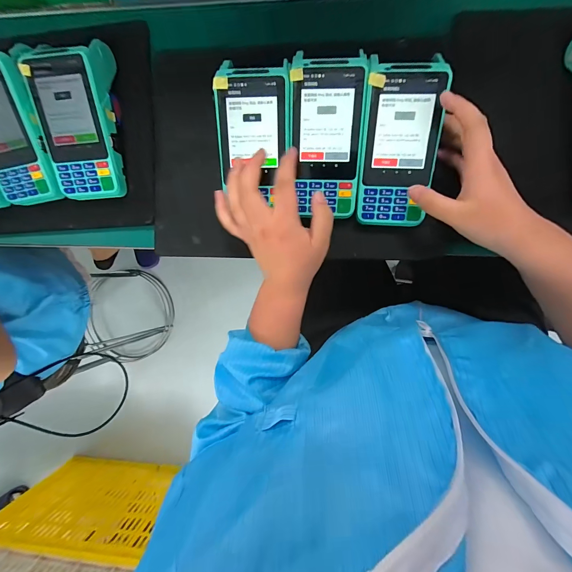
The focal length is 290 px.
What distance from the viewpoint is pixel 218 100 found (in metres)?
0.296

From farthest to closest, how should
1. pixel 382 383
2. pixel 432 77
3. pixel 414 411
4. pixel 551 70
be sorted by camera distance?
1. pixel 551 70
2. pixel 432 77
3. pixel 382 383
4. pixel 414 411

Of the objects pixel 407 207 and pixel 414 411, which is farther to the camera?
pixel 407 207

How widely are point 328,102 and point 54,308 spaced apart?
1.879 feet

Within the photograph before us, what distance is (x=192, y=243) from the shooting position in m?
0.355

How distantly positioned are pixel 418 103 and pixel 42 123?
40.4cm

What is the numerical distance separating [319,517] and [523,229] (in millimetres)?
289

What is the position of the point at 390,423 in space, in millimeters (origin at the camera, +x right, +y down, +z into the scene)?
(65, 86, 183)

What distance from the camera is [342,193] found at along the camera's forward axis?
1.041 feet

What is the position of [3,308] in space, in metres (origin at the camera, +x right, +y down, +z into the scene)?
(-0.462, 0.037, 0.478)

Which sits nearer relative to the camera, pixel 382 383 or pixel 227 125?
pixel 382 383

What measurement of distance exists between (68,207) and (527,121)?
0.566 meters

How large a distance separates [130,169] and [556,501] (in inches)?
17.94

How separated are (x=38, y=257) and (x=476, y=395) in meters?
0.701

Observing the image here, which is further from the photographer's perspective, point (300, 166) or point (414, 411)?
point (300, 166)

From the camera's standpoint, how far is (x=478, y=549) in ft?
0.429

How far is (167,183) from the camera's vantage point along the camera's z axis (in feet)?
1.219

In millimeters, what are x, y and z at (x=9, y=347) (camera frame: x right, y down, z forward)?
(-395, 88, 419)

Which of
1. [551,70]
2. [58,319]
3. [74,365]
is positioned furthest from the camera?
[74,365]

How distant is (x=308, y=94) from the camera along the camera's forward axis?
29.0cm

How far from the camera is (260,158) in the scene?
281mm

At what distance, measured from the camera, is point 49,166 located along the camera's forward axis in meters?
0.341

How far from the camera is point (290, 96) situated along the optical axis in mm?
291
